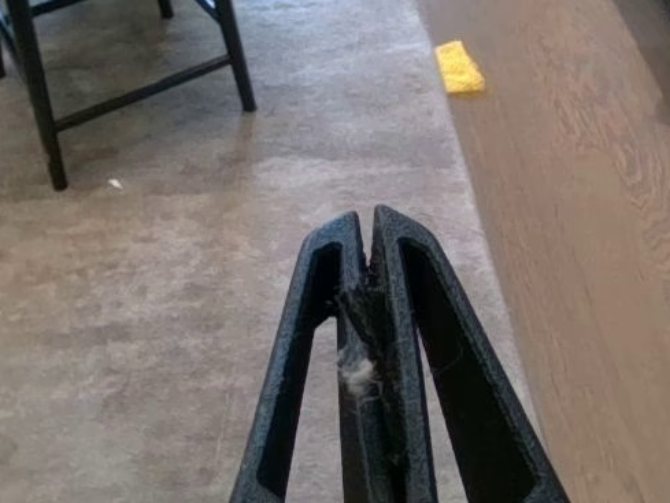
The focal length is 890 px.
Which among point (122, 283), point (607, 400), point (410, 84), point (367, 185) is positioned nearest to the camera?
point (607, 400)

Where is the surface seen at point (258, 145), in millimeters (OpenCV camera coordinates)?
(-149, -195, 1667)

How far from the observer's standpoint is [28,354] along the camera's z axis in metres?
1.364

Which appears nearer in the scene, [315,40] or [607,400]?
[607,400]

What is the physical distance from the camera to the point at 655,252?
59.61 inches

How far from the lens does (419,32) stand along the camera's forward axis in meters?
1.898

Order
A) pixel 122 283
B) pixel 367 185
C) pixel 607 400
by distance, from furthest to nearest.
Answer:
pixel 367 185 > pixel 122 283 > pixel 607 400

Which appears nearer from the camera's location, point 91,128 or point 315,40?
point 91,128

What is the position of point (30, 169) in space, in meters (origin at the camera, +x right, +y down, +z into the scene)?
(-0.571, -0.151, 1.629)

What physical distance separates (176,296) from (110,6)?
2.742 ft

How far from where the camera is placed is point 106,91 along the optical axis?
1.763m

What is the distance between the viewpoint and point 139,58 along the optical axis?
1841 mm

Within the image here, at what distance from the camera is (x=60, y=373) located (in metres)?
1.342

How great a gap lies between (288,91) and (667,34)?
2.659ft

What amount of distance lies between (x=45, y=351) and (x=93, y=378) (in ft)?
0.325

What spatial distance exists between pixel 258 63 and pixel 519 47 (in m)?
0.543

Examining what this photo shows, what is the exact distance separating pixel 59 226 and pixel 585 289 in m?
0.902

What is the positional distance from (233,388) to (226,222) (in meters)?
0.338

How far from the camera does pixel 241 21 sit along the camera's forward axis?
6.218ft

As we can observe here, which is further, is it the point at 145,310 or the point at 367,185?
the point at 367,185

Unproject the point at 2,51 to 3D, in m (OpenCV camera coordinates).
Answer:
(-0.694, -0.413, 1.812)

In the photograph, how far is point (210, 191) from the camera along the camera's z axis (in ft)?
5.226

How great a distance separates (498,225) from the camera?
154.8 centimetres
